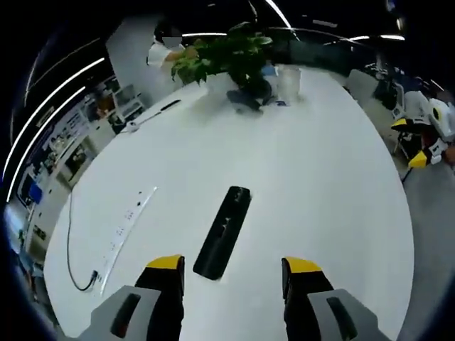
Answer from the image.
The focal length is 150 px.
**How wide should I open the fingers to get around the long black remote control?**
About 42 millimetres, judging by the image.

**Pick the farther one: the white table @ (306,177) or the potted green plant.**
My answer is the potted green plant.

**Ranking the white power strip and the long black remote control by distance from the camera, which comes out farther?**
Looks like the white power strip.

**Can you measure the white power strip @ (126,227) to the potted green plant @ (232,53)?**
Roughly 582 millimetres.

